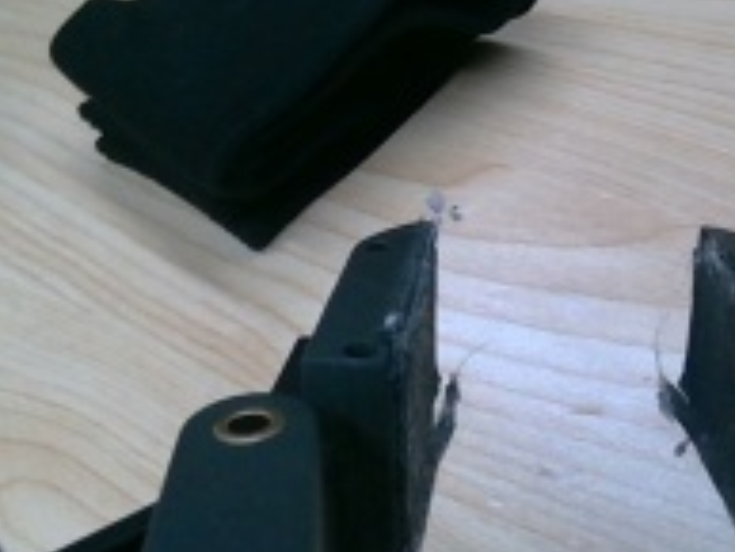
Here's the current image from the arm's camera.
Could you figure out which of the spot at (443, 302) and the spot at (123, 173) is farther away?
The spot at (123, 173).
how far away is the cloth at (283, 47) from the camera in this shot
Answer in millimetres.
Around 206mm.
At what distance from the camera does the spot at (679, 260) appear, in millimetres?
Around 182mm.
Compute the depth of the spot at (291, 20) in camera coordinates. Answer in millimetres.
Around 212mm.
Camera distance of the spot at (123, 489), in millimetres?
Around 188mm.
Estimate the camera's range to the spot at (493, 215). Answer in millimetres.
Around 206mm.
